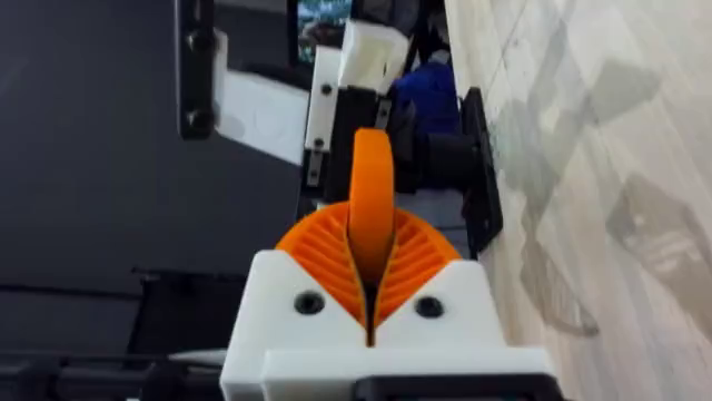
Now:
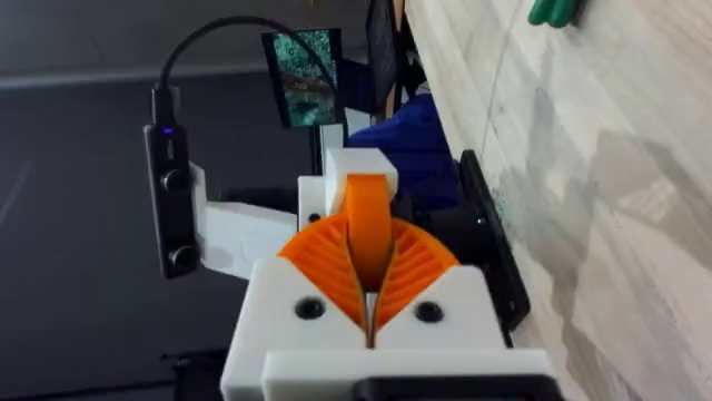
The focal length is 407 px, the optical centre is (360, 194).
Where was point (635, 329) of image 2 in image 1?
[595, 226]
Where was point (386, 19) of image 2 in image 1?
out of view
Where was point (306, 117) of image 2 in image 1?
hidden
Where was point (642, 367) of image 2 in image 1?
[592, 258]
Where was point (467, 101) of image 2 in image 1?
[484, 41]
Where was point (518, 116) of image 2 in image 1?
[532, 48]
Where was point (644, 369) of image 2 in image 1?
[594, 260]
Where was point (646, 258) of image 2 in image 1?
[620, 161]
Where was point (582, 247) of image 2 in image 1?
[563, 162]
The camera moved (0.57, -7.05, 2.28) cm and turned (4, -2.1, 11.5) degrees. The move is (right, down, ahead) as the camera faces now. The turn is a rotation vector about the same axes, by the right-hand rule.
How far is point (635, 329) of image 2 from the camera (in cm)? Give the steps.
In image 1: (595, 226)
Lens distortion: small
Without the rotation = (595, 226) rotated by (-4, 2.1, -11.5) degrees = (621, 205)
Disparity in y = 205 − 329 = -124 px
Pixels from centre = 205 − 194 = 11 px
Depth = (focal length × move down − pixels from centre × move ahead) ÷ disparity = (407 × (-7.05) − 11 × 2.28) ÷ (-124) = (-2869.35 − 25.08) ÷ (-124) = -2894.43 ÷ (-124) = 23.3 cm
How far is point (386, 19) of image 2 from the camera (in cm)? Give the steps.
In image 1: out of view, so can't triangulate
Estimated depth ≈ 101.1 cm
